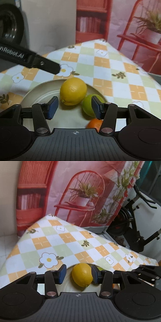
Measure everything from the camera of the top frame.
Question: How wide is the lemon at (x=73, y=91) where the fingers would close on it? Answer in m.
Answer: Looks like 0.054m.

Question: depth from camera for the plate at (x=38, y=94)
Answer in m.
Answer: About 0.242m.

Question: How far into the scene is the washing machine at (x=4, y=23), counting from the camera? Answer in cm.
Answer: Looks like 85.3cm.

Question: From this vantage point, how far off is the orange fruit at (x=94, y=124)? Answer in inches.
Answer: I'd say 7.2in.

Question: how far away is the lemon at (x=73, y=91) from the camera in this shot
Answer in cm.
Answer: Roughly 21.2cm.

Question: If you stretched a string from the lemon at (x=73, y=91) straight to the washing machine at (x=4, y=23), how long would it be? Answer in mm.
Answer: My estimate is 1076mm.

